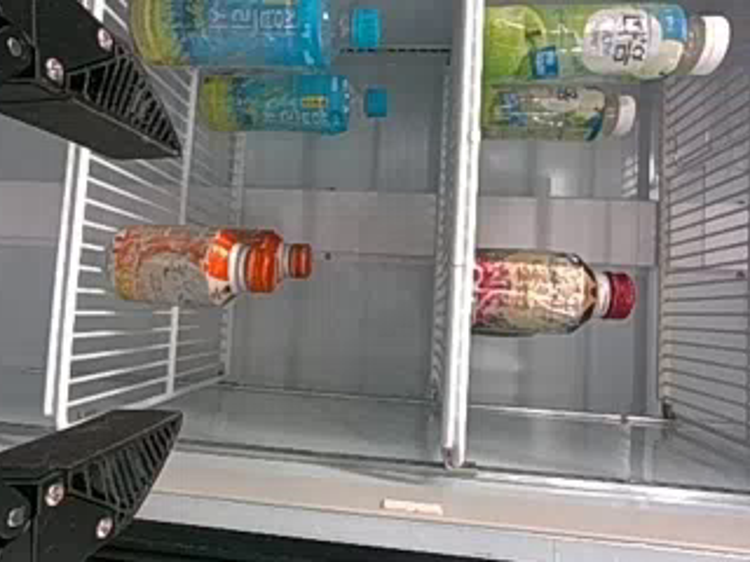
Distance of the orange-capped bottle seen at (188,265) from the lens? The depth is 0.397 m.
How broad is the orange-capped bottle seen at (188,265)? Around 0.062 m, I'd say.
